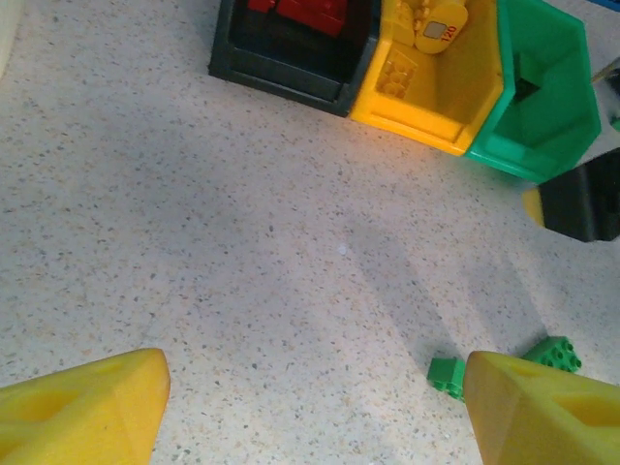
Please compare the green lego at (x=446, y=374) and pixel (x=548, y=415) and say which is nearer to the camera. pixel (x=548, y=415)
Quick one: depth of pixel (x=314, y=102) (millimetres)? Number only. 317
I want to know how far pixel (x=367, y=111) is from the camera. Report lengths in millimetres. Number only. 316
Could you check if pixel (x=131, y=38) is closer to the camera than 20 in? Yep
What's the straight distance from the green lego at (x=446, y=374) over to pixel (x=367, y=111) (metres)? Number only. 0.223
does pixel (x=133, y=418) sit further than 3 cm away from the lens Yep
